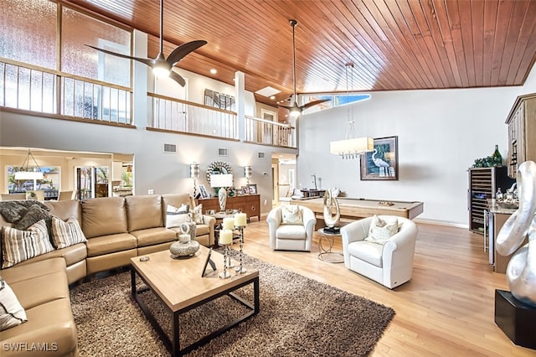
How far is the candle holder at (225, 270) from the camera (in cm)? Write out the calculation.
Endpoints: (222, 245), (225, 279)
Physical span ~ 31.3 cm
Span in pixels = sqrt((225 - 222)**2 + (279 - 245)**2) = 34 px
Focal length ~ 230 px
Depth = focal length * physical span / span in pixels = 230 * 31.3 / 34 = 211.7 cm
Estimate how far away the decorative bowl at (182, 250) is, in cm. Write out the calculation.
Endpoints: (169, 249), (200, 247)
Physical span ~ 34.9 cm
Span in pixels = sqrt((200 - 169)**2 + (249 - 247)**2) = 31 px
Depth = focal length * physical span / span in pixels = 230 * 34.9 / 31 = 258.9 cm
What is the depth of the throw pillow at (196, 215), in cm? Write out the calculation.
Endpoints: (199, 204), (199, 224)
Physical span ~ 34.3 cm
Span in pixels = 224 - 204 = 20 px
Depth = focal length * physical span / span in pixels = 230 * 34.3 / 20 = 394.4 cm
